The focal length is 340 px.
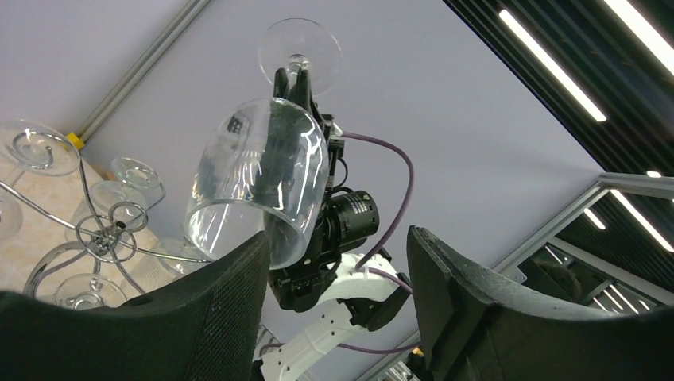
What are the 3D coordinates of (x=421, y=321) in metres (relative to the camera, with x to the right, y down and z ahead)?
(0.027, 0.045, 0.117)

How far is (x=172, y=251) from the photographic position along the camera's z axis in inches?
35.56

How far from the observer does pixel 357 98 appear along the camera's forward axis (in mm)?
857

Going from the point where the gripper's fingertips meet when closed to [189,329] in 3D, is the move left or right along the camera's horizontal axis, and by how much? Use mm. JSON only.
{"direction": "left", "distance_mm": 29}

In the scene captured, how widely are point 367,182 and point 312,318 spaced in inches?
16.06

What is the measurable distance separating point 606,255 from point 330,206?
4.720 m

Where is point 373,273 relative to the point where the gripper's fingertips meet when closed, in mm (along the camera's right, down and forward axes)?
(46, 103, 356)

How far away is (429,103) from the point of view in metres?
0.837

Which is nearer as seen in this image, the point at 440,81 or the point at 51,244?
the point at 51,244

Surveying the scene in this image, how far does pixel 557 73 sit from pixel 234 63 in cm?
273.7

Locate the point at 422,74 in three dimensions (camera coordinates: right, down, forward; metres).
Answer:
(0.193, -0.282, 0.830)

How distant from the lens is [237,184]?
17.4 centimetres

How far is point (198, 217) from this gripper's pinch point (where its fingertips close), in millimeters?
82

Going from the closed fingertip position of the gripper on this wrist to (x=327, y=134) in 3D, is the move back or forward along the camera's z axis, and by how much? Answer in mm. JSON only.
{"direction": "forward", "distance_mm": 180}

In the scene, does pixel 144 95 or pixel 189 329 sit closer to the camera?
pixel 189 329

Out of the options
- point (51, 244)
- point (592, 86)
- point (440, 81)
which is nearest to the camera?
point (51, 244)

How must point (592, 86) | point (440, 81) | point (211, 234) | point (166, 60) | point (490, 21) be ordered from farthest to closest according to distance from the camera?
1. point (490, 21)
2. point (592, 86)
3. point (166, 60)
4. point (440, 81)
5. point (211, 234)

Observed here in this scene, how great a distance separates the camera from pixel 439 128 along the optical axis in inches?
33.16

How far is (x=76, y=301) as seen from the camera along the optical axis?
1.961ft

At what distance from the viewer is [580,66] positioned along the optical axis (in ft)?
7.990

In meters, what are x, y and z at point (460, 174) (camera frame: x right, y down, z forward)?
(0.293, -0.041, 0.851)

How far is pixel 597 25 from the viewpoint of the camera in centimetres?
208.4

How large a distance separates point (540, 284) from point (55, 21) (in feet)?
4.074

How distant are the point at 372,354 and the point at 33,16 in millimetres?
1058

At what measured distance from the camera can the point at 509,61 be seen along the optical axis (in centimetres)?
295.2

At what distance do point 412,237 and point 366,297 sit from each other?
423 millimetres

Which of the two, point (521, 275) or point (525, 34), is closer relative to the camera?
point (521, 275)
